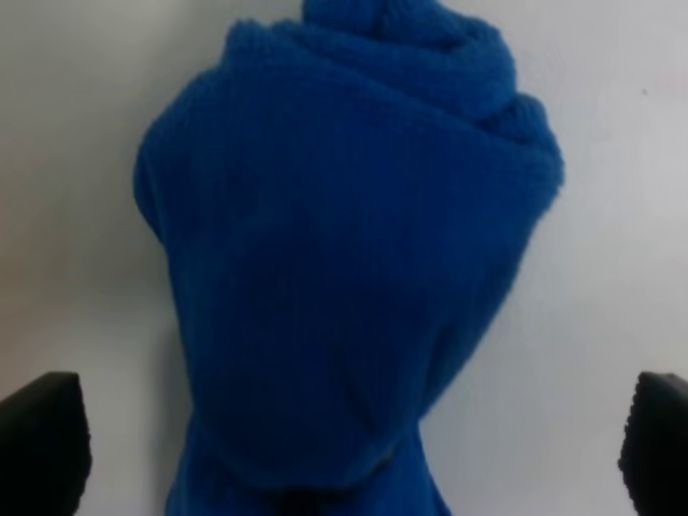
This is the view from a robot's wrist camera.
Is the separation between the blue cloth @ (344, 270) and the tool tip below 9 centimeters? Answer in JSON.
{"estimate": true}
